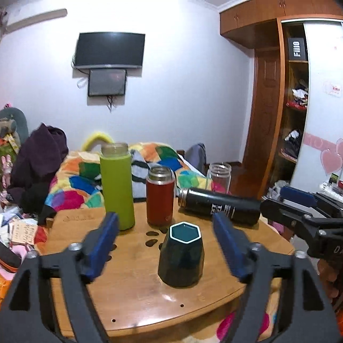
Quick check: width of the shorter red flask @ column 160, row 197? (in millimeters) 59 millimeters
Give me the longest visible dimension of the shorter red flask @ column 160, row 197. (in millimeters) 137 millimeters
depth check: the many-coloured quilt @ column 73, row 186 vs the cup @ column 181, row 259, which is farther the many-coloured quilt
